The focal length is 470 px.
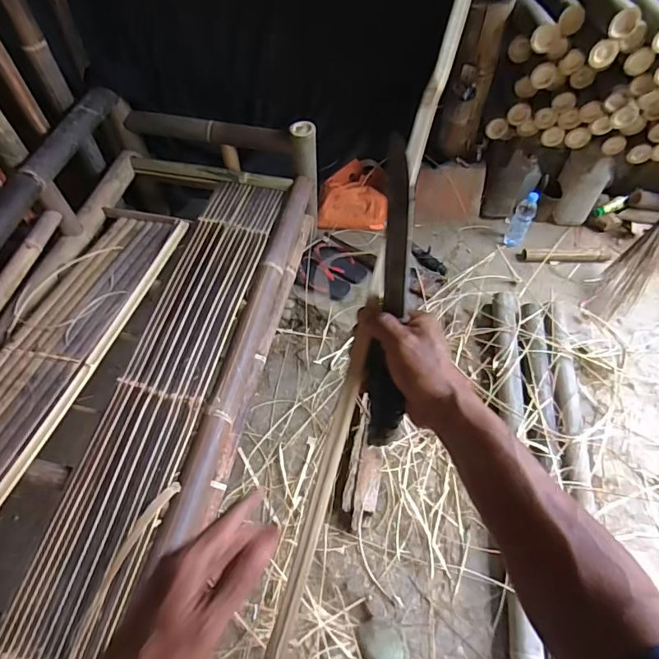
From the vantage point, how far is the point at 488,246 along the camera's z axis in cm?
169.8

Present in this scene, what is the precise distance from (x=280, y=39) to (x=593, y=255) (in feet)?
4.295

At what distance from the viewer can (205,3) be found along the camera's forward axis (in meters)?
1.519

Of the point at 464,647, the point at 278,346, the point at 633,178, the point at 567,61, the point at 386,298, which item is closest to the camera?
the point at 386,298

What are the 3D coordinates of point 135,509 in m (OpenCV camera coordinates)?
(-0.411, 0.380, 0.991)

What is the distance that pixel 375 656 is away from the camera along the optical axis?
1085mm

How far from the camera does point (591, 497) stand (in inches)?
47.86

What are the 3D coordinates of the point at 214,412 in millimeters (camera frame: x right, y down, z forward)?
(-269, 194, 1091)

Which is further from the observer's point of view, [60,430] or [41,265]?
[41,265]

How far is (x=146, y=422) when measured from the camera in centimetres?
107.6

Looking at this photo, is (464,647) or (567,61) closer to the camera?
(464,647)

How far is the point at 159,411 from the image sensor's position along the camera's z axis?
1.087m

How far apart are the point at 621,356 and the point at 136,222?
154.0cm

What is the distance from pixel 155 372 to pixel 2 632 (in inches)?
22.33

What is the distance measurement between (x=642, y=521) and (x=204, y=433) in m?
1.148

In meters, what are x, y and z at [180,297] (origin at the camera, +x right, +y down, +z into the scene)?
(-0.394, -0.086, 1.239)

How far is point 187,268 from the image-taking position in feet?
4.213

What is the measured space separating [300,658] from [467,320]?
105.2 centimetres

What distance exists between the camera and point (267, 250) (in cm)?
130.3

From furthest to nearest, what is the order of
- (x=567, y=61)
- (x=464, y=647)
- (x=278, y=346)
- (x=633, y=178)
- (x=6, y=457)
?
(x=633, y=178) > (x=278, y=346) > (x=567, y=61) > (x=464, y=647) > (x=6, y=457)

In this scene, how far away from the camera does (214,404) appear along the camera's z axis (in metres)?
1.098

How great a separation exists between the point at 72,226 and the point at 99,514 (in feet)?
2.513

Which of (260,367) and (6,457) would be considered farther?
(260,367)
